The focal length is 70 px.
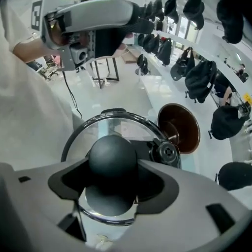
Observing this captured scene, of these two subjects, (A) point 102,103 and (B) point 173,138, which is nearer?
(B) point 173,138

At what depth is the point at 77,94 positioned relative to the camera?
1.383 metres

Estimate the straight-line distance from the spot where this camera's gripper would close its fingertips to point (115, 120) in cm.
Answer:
7.9

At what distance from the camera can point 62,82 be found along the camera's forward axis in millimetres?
1660

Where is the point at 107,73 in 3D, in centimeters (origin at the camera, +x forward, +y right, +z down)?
(161.7, -42.1, -136.8)

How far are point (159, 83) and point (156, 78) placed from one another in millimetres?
153

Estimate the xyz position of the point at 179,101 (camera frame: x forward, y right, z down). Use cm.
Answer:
(53.7, 44.5, -19.6)

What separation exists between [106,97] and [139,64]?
84.5 centimetres

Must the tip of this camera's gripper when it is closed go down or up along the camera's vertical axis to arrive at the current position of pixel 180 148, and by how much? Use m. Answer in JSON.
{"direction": "down", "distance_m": 0.056}

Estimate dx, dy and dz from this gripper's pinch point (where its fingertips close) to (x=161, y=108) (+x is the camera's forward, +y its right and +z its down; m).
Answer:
(0.199, 0.176, -0.123)

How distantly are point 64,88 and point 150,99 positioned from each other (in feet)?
7.503

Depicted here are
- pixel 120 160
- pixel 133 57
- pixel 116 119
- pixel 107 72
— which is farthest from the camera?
pixel 133 57

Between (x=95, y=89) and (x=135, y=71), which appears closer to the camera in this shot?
(x=95, y=89)

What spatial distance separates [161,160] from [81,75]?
2.560 metres

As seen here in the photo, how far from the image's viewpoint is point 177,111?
1.099ft

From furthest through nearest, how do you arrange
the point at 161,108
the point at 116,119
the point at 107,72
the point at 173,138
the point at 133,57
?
the point at 133,57
the point at 107,72
the point at 173,138
the point at 161,108
the point at 116,119

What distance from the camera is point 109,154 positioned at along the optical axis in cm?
9.4

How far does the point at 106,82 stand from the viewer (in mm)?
1508

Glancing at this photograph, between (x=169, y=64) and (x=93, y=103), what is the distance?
1.300 meters

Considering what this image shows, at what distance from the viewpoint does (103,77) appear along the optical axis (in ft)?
4.960

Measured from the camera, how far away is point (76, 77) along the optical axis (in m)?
1.645

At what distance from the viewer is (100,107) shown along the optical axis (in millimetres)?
1272

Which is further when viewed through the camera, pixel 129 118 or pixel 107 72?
pixel 107 72

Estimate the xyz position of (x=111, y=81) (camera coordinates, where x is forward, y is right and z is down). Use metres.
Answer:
(1.535, -0.299, -1.050)

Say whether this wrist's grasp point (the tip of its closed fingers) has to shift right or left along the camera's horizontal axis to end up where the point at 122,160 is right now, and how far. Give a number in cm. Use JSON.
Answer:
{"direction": "right", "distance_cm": 2.1}

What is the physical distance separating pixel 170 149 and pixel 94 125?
0.155m

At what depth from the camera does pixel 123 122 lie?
0.152 meters
